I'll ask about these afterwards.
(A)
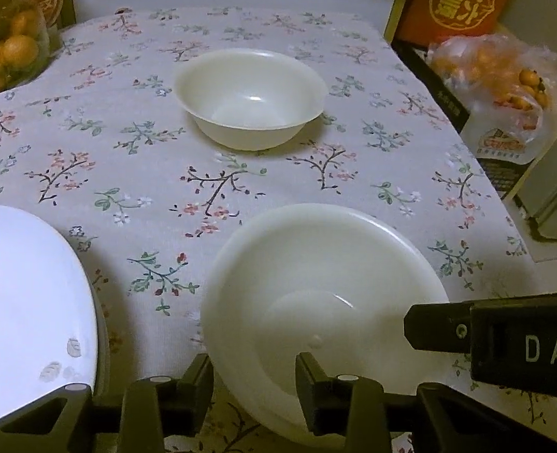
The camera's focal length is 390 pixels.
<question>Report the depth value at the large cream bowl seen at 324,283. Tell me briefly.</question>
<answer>Approximately 19.7cm.</answer>
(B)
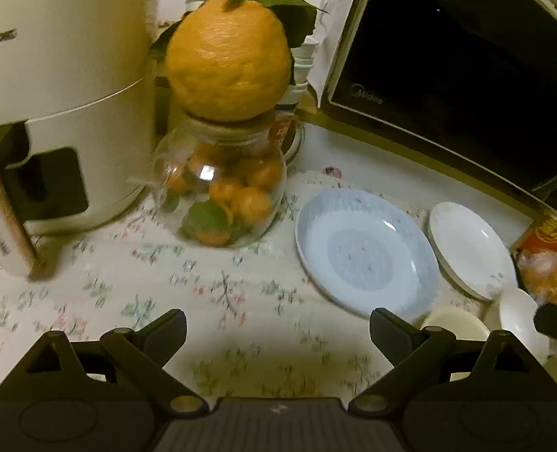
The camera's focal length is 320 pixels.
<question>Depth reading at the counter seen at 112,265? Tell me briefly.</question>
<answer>About 25.5cm from the camera.</answer>
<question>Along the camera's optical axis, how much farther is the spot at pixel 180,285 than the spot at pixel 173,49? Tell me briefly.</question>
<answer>7.4cm, approximately.</answer>
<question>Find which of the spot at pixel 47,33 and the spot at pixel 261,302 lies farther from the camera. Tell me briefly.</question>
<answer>The spot at pixel 261,302 is deeper.</answer>
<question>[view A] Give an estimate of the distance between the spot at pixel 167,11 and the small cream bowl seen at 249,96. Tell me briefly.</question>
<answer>The distance is about 23.4cm.</answer>
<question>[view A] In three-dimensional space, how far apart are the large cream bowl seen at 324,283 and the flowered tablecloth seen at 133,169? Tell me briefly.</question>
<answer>Roughly 15.8cm.</answer>
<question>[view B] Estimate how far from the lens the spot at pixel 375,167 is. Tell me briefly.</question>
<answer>The camera is 43.7cm from the spot at pixel 375,167.</answer>
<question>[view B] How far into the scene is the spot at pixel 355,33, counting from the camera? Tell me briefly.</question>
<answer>27.1cm.</answer>
